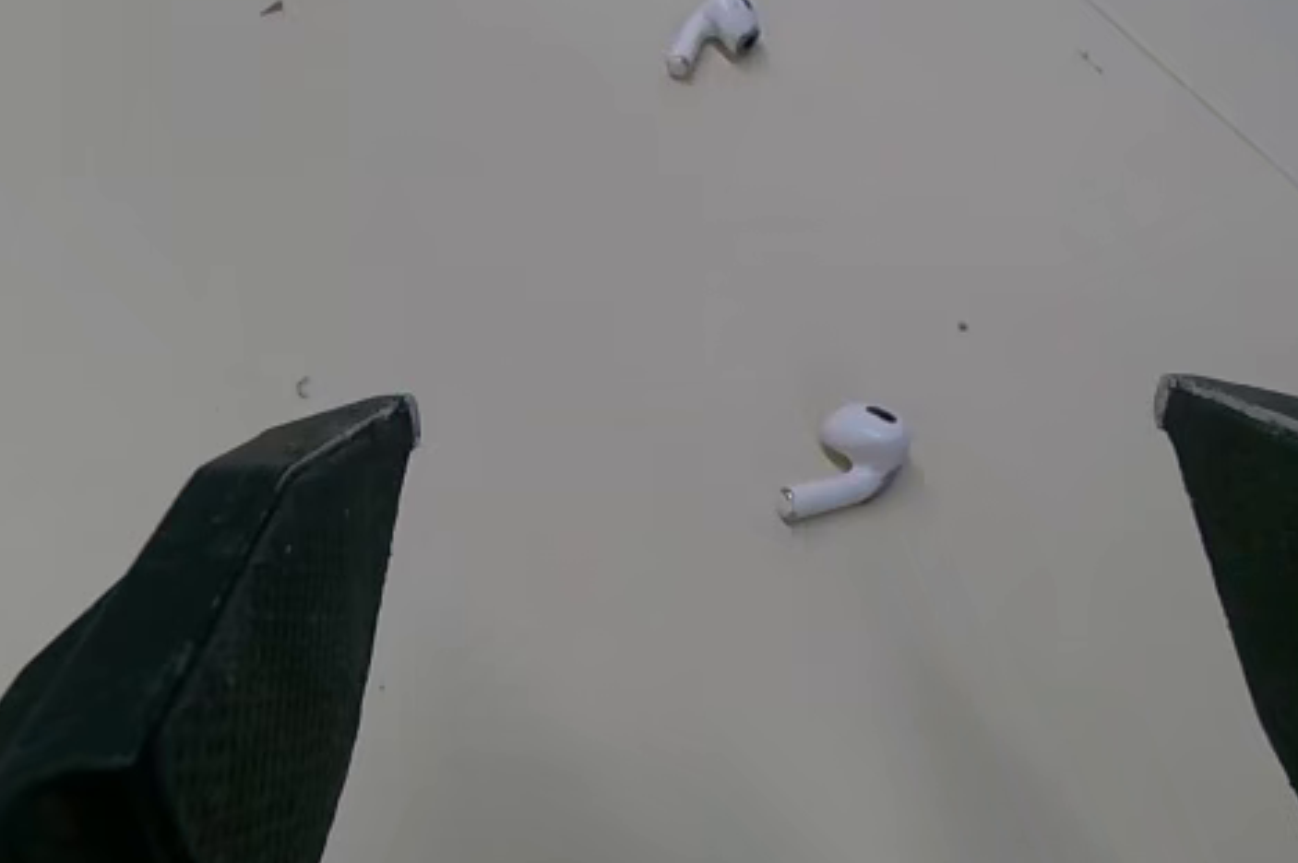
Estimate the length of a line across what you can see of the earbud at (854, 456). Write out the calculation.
Actual size ≈ 2.4 cm
Endpoints: (818, 516), (884, 410)
Apparent size = √((884 − 818)² + (516 − 410)²) = 125 px
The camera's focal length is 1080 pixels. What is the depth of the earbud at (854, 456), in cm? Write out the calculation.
Depth = focal length × actual size / apparent size = 1080 × 2.4 / 125 = 20.7 cm
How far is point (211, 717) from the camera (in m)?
0.061
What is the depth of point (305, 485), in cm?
7.7
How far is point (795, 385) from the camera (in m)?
0.227
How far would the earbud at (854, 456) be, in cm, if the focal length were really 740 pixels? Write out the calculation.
Depth = focal length × actual size / apparent size = 740 × 2.4 / 125 = 14.2 cm
